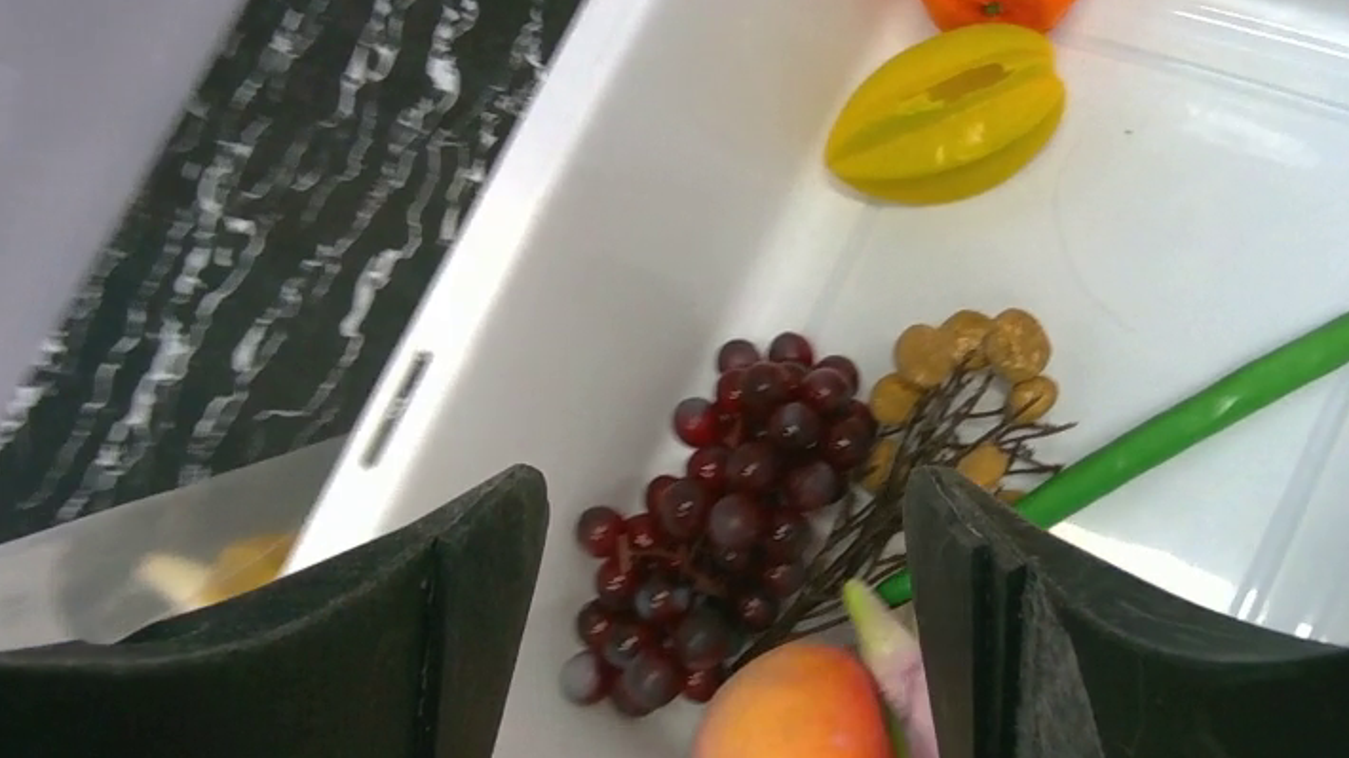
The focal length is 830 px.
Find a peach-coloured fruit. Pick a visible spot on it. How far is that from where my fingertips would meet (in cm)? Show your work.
Where the fingertips would meet: at (722, 481), depth: about 14.9 cm
Peach-coloured fruit: at (793, 739), depth: about 26.0 cm
Ahead = object depth - fingertip depth = 26.0 - 14.9 = 11.1 cm
Right of the fingertips: about 1.6 cm
Down from the fingertips: about 9.5 cm
Distance = sqrt(ahead^2 + right^2 + down^2) = sqrt(11.1^2 + 1.6^2 + 9.5^2) = 14.7 cm
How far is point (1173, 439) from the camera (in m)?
0.30
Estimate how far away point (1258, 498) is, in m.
0.30
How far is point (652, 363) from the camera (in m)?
0.33
